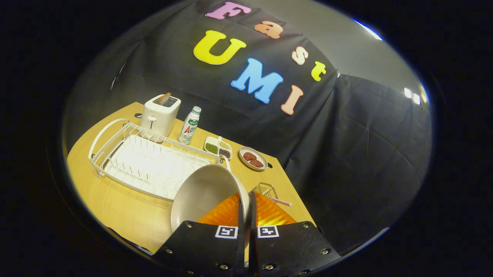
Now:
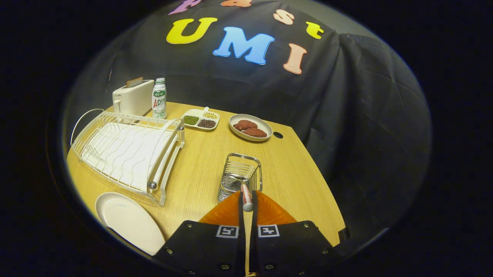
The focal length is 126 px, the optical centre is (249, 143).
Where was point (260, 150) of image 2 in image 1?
[260, 177]
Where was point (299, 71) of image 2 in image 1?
[292, 112]
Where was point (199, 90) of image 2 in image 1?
[209, 115]
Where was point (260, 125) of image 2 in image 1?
[258, 157]
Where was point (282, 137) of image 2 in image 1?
[272, 167]
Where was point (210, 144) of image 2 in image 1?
[231, 171]
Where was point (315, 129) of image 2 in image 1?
[293, 159]
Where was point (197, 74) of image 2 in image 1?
[211, 100]
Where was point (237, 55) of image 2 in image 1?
[249, 91]
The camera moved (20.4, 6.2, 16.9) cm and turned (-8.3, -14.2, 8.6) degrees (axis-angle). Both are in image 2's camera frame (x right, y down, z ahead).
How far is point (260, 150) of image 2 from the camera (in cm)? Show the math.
Match in image 1: (260, 177)
Lens distortion: too large to triangulate
Depth ≈ 45.2 cm
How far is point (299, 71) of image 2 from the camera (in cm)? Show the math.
Match in image 1: (292, 112)
Lens distortion: too large to triangulate
Depth ≈ 72.9 cm
